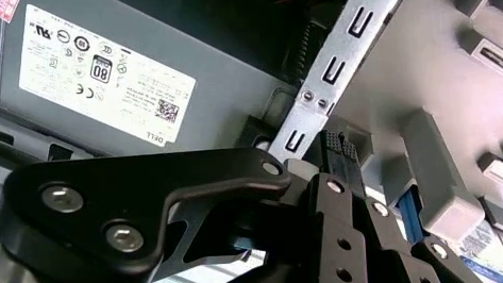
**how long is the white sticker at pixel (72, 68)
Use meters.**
0.077 metres.

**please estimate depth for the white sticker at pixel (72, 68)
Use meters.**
0.196 metres.

